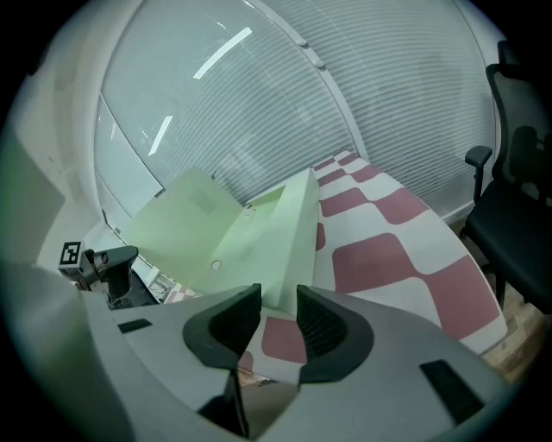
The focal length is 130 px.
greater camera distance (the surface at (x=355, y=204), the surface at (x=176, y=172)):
surface at (x=176, y=172)
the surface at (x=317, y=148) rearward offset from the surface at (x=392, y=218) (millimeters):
362
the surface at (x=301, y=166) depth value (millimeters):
564
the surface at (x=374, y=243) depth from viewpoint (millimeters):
140
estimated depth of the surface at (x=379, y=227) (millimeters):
150
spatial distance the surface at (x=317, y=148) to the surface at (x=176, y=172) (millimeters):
810
